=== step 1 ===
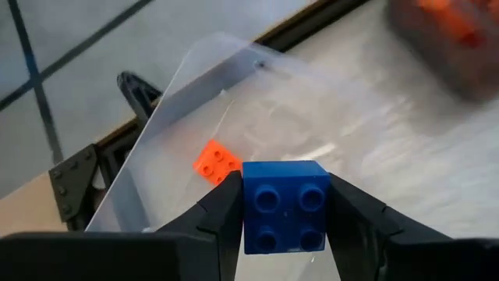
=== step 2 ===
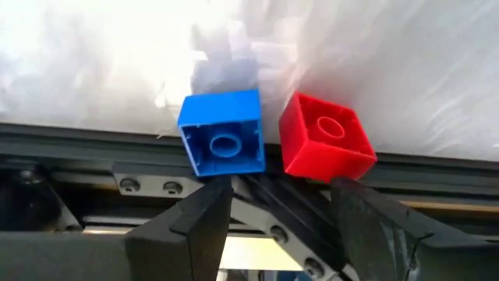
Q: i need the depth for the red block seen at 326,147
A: 8.4 centimetres
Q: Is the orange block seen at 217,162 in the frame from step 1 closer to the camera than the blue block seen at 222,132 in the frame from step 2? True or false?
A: false
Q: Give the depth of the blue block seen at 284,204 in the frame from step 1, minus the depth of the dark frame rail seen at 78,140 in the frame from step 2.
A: -2.4 centimetres
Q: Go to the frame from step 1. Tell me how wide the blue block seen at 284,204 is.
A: 2.9 centimetres
